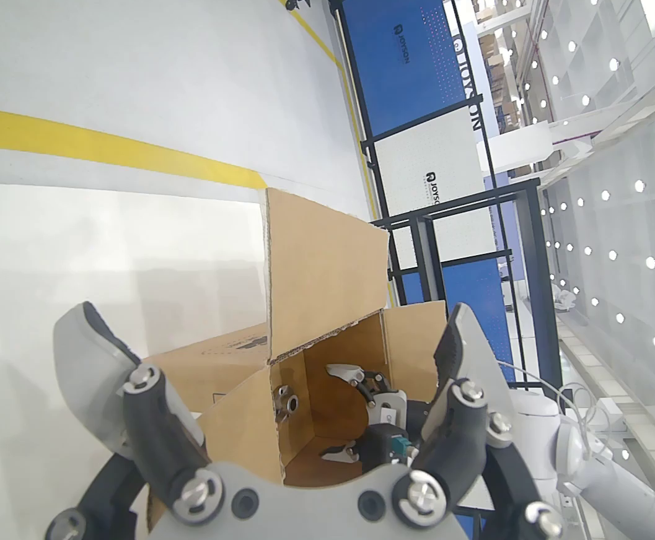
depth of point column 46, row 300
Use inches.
8.5

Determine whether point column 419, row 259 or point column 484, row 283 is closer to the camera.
point column 419, row 259

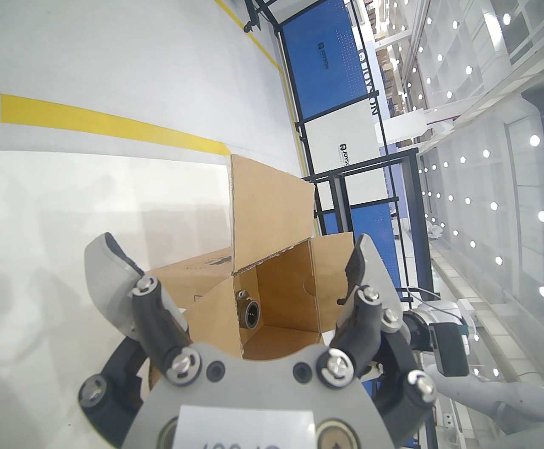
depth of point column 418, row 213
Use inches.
33.6

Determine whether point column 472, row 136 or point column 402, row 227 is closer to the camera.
point column 402, row 227

